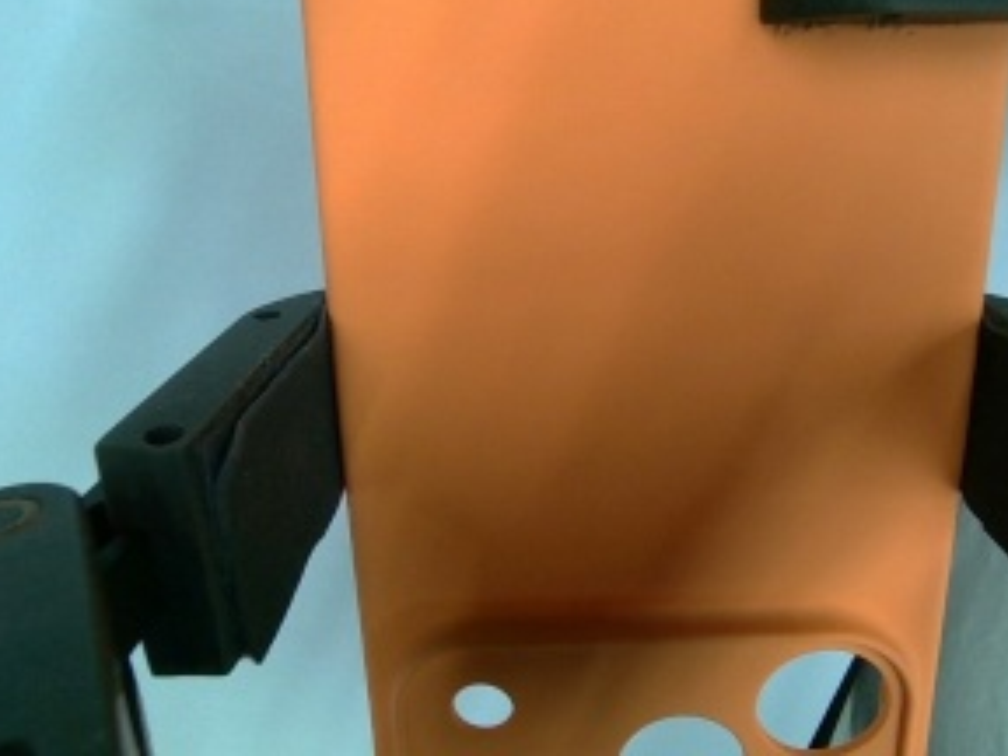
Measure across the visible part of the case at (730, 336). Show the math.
True span: about 7.1 cm
Opposite edges: (334, 336), (974, 336)
Span in pixels = 974 - 334 = 640 px
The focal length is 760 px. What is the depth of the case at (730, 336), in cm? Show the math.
Depth = focal length * true span / span in pixels = 760 * 7.1 / 640 = 8.4 cm
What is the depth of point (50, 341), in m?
0.142
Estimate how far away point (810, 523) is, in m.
0.089
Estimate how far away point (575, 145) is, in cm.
7.7
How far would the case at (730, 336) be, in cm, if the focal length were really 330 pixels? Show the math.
Depth = focal length * true span / span in pixels = 330 * 7.1 / 640 = 3.7 cm
